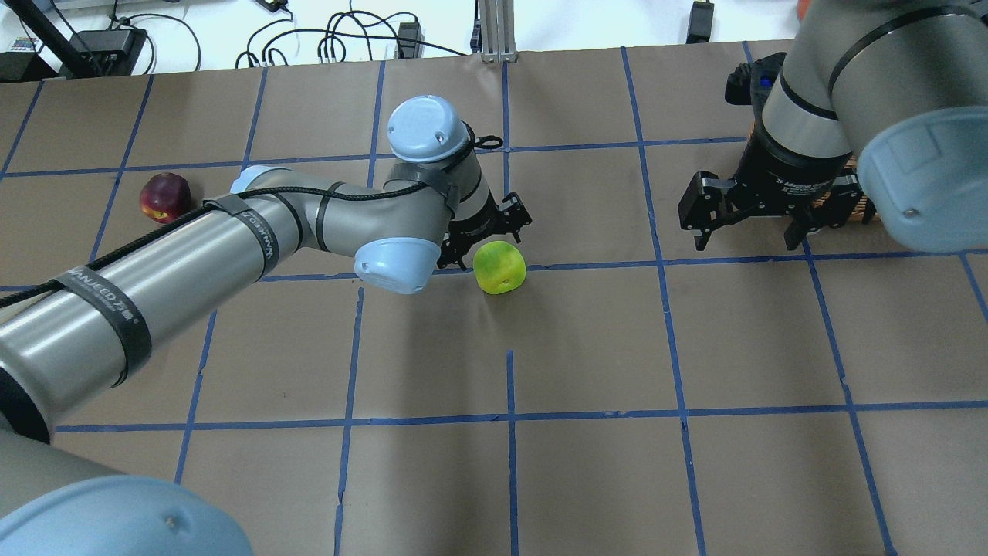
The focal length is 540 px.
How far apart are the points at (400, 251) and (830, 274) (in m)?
0.707
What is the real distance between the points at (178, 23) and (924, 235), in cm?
153.4
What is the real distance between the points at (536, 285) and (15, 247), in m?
0.919
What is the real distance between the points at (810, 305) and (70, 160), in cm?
134.5
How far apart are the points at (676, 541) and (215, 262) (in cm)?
64.5
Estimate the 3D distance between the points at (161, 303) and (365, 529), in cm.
48.9
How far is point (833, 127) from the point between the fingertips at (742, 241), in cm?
21.0
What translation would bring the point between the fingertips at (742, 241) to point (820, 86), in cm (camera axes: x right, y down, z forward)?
-4.8, -8.7, -21.7
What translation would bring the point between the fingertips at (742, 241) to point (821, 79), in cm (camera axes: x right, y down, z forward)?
-5.1, -9.0, -22.2
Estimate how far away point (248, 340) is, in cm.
86.0
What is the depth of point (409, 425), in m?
0.788
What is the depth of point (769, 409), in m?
0.771
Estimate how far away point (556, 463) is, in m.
0.754
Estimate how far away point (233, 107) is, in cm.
106.0
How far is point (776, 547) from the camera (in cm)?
69.9
